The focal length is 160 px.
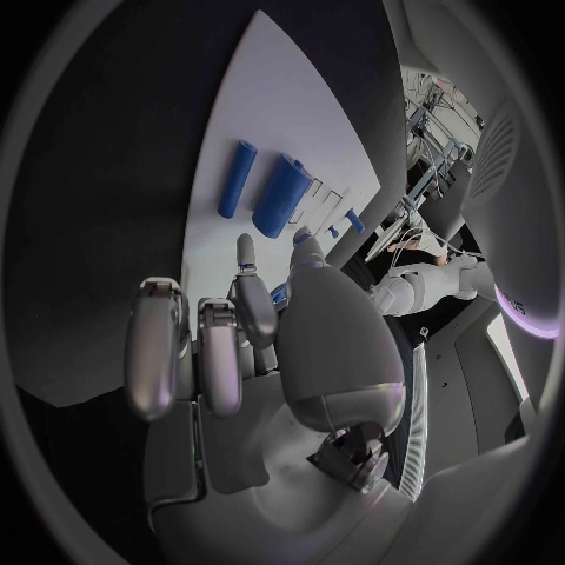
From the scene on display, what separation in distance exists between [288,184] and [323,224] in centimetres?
16.1

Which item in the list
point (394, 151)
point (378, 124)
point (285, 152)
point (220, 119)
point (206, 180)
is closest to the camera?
point (220, 119)

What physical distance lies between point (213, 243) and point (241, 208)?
4.1 centimetres

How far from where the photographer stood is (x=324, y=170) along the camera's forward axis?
0.571ft

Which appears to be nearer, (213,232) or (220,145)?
(220,145)

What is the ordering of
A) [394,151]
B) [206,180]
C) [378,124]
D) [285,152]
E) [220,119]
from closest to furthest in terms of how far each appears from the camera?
[220,119], [206,180], [285,152], [378,124], [394,151]

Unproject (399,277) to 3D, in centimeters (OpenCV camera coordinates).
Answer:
(32.5, -1.0, 35.2)

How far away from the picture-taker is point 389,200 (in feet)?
1.501

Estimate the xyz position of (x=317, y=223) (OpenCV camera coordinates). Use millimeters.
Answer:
(58, -70, 225)

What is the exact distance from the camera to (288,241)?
257 mm

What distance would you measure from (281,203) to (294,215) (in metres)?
0.060

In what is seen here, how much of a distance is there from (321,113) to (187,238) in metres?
0.156

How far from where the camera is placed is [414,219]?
1018 millimetres

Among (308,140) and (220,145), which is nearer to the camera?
(220,145)

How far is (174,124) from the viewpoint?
0.219 ft

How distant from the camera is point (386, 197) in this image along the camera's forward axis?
1.351ft

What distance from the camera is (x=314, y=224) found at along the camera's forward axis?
22.4cm

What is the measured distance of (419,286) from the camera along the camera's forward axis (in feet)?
1.078

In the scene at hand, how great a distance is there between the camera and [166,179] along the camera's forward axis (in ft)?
0.289

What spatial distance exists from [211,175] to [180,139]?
33 mm

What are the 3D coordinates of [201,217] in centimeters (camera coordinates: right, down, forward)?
(-6.6, -4.5, 12.6)

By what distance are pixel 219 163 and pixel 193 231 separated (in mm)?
56

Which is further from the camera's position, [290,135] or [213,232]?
[213,232]
